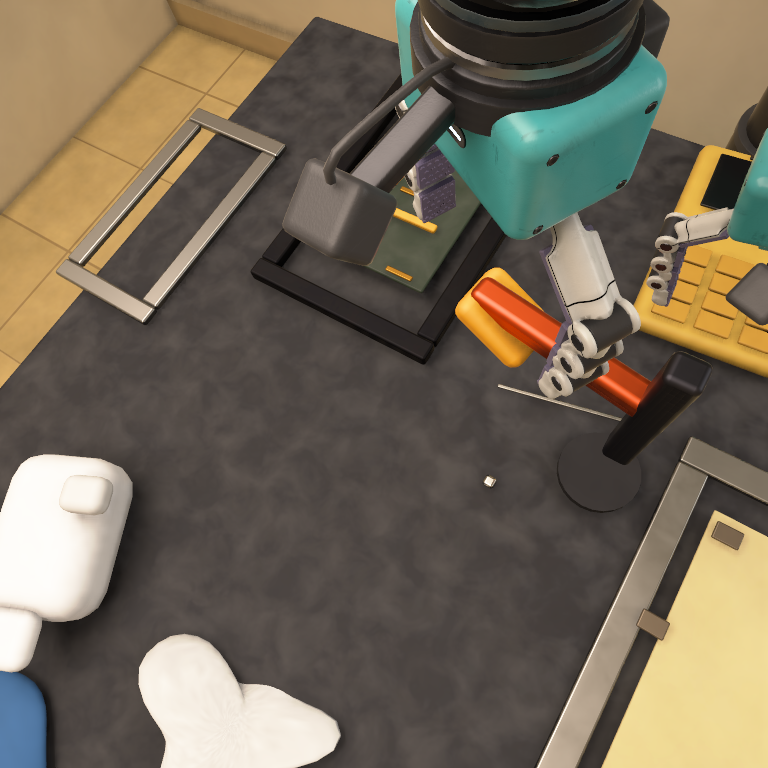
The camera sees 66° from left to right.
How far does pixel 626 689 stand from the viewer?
599 mm

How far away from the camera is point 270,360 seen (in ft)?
2.580

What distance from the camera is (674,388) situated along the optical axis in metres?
0.405

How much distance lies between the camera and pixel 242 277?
0.841 metres

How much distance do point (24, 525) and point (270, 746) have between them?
0.351 meters

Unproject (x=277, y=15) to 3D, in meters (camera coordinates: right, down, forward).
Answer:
(-0.344, -1.189, 1.919)

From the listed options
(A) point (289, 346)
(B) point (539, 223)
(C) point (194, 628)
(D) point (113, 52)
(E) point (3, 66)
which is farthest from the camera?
(D) point (113, 52)

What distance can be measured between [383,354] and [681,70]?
111.7cm

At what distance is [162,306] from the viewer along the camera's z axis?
839 millimetres

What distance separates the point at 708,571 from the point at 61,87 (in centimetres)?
223.9

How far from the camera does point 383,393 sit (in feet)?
2.459

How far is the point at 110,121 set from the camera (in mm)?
2057

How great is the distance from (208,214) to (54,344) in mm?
287

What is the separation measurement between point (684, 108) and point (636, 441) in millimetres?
1260

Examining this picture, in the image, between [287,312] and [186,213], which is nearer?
[287,312]

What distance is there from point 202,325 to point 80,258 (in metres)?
0.228

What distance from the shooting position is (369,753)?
0.605 metres

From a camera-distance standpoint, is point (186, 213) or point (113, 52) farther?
point (113, 52)

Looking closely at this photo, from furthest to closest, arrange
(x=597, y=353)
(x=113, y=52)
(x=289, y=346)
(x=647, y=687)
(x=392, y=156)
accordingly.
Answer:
(x=113, y=52), (x=289, y=346), (x=647, y=687), (x=597, y=353), (x=392, y=156)

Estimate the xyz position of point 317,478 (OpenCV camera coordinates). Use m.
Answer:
(-0.080, 0.114, 0.719)

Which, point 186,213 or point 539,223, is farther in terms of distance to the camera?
point 186,213

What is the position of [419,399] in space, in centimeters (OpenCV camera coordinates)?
(4.4, 1.9, 74.1)

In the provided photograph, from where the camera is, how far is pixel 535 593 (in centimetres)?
64.2
